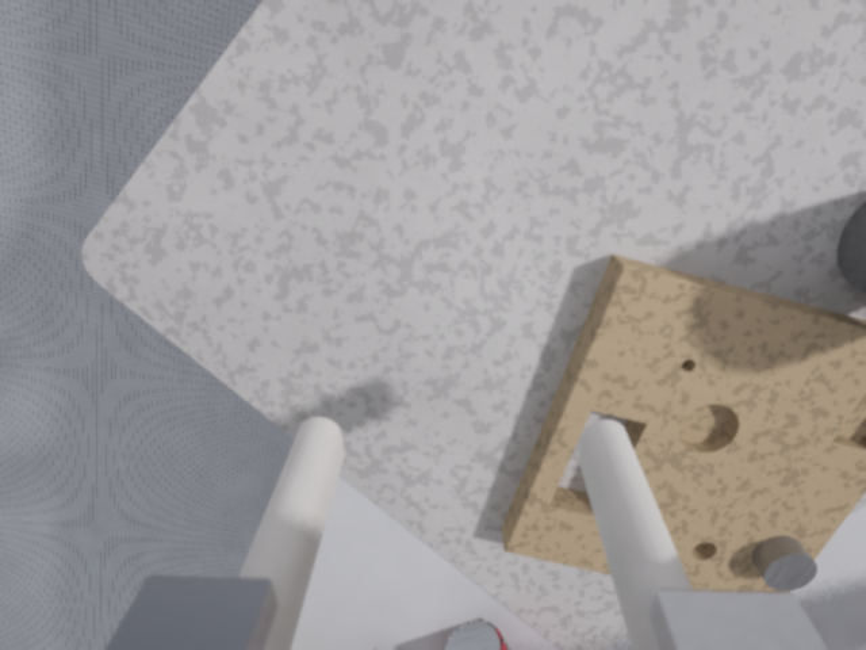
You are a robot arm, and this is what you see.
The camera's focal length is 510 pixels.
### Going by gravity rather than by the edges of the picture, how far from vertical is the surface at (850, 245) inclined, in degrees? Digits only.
6

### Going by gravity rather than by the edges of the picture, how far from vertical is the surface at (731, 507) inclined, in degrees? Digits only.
90

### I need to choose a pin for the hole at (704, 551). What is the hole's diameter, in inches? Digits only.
0.4

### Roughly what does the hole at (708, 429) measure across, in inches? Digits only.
0.8

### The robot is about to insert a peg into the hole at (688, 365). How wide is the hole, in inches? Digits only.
0.2

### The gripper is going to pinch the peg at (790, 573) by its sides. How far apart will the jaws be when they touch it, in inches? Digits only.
0.8

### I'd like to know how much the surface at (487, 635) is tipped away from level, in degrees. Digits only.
90

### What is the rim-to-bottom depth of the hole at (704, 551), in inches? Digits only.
0.2

